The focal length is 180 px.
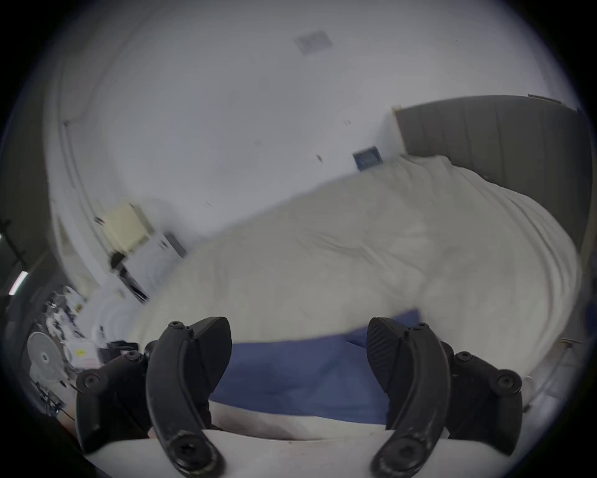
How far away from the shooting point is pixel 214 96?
0.893m

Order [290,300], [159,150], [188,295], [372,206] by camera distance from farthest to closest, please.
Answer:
[159,150]
[188,295]
[372,206]
[290,300]

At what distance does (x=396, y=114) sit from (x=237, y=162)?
1129 mm

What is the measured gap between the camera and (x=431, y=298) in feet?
0.830

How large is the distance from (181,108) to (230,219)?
1.039m

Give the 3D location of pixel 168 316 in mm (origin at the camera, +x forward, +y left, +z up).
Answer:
(626, 603, -361)

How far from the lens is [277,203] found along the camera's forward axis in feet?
4.278

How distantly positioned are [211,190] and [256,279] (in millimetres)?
1049

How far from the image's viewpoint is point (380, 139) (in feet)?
3.259

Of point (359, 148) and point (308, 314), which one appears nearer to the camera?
point (308, 314)

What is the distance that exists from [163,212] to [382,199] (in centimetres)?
187.8

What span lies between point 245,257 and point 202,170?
3.051ft

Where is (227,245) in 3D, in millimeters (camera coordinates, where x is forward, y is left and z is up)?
(1014, 429, -39)

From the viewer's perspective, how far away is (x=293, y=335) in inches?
13.50

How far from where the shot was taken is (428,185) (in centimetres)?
49.9

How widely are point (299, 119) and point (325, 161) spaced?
33.8cm

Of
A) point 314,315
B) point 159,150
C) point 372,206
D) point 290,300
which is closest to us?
point 314,315

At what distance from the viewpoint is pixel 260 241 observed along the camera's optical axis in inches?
32.61

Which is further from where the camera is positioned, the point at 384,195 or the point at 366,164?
the point at 366,164

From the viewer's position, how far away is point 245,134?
1.056 metres

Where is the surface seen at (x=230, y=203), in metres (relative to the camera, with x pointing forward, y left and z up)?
(1.333, 0.541, 0.287)

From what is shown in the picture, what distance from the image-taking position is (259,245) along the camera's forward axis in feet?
2.584

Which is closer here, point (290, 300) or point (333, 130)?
point (290, 300)
